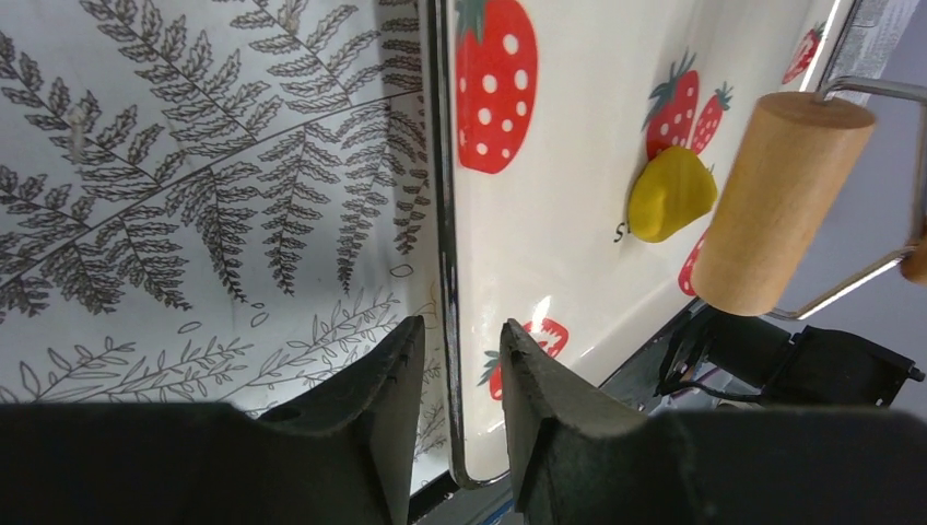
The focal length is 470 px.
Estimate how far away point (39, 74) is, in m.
0.076
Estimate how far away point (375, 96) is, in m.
0.119
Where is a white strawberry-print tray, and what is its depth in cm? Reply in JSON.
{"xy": [597, 82], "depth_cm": 17.4}
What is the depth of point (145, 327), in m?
0.105
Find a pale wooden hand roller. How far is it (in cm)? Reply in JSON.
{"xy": [809, 131], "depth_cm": 16.9}
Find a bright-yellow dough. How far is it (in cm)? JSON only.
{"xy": [673, 194], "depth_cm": 22.9}
